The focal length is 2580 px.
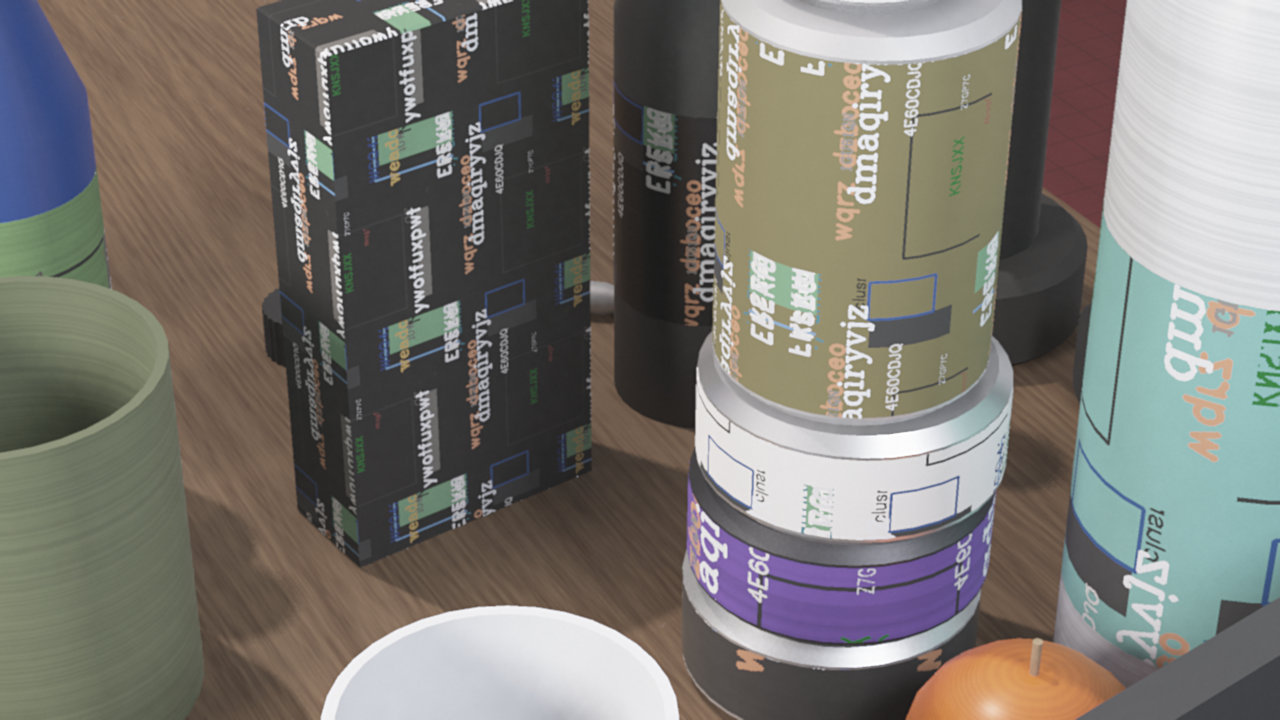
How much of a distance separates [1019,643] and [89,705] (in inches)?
9.78

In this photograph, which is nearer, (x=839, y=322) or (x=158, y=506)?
(x=839, y=322)

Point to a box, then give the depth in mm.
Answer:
(430,257), 748 mm

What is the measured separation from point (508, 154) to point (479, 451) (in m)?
0.10

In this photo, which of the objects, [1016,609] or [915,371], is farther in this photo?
[1016,609]

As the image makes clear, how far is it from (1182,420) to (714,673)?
156 millimetres

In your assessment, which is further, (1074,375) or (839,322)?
(1074,375)

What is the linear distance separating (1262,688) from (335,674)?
28.7cm

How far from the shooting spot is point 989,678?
0.65 m

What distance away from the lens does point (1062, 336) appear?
888 mm

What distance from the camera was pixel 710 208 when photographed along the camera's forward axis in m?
0.81

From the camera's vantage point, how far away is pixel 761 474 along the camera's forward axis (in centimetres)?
67.5

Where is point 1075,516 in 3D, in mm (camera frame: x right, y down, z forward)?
(118, 42, 700)

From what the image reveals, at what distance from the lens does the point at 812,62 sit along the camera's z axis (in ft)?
2.00

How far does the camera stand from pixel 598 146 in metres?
1.02

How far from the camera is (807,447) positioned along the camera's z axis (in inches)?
26.14

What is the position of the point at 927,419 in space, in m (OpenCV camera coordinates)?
(0.074, 0.015, 0.669)

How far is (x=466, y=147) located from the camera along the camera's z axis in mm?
738
